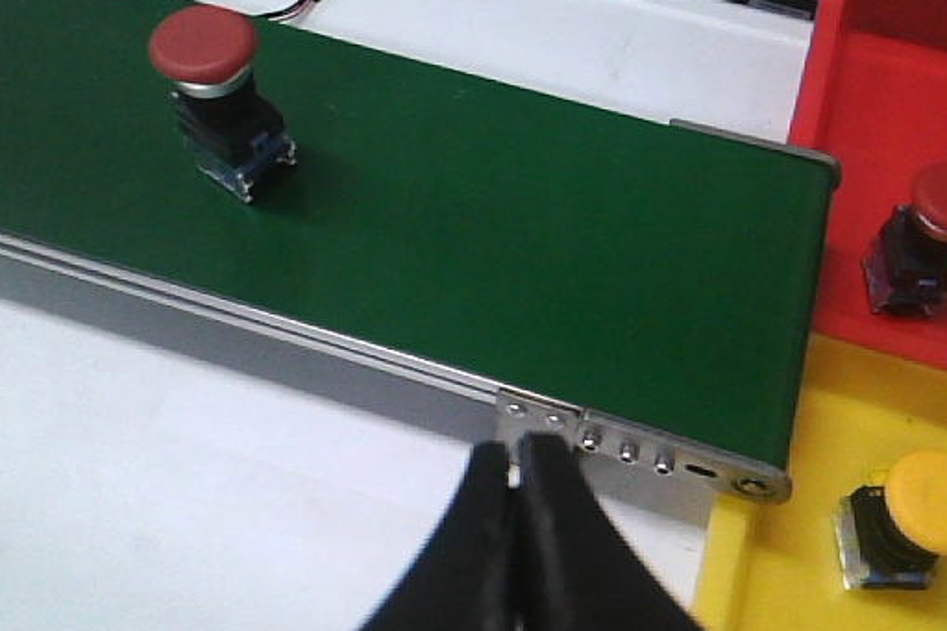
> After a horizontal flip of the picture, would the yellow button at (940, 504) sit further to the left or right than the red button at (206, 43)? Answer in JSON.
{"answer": "left"}
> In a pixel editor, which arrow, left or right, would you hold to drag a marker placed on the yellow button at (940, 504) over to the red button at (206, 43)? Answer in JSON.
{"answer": "left"}
